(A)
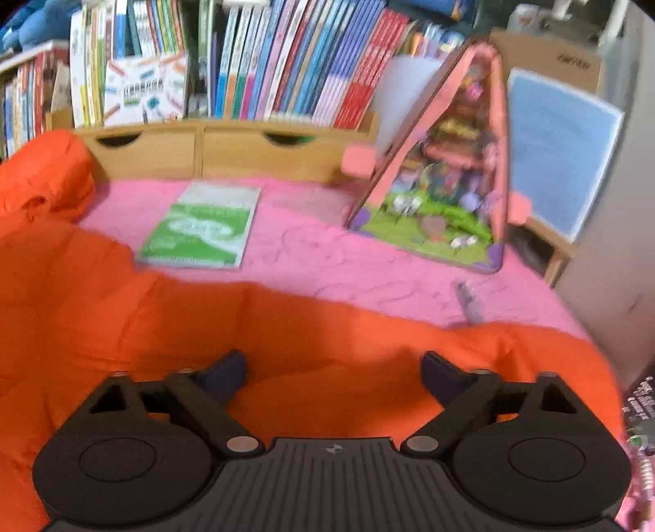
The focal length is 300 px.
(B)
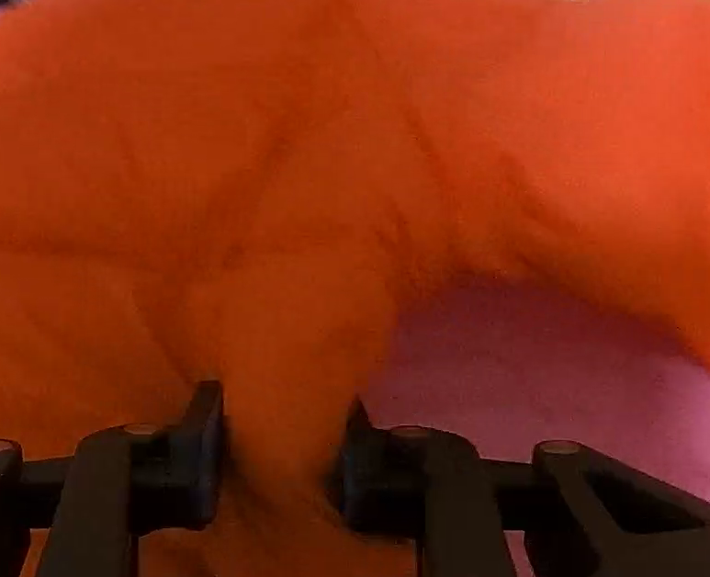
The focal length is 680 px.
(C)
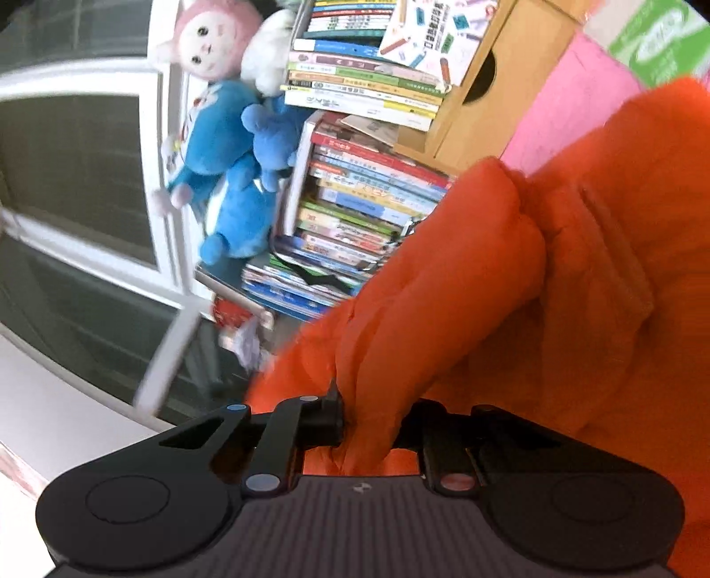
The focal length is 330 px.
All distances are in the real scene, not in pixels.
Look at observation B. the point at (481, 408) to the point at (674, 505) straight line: 11 cm
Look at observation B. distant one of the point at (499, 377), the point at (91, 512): the point at (499, 377)
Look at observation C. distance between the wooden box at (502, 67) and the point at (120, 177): 90 cm
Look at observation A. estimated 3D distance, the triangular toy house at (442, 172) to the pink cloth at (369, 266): 12 cm
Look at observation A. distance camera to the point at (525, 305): 28 cm
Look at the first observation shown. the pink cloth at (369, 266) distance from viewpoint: 28 cm
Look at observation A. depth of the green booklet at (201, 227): 27 cm
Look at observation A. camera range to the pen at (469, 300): 26 cm
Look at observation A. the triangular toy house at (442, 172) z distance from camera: 28 cm
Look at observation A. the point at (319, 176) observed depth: 41 cm
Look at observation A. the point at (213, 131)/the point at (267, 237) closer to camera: the point at (267, 237)
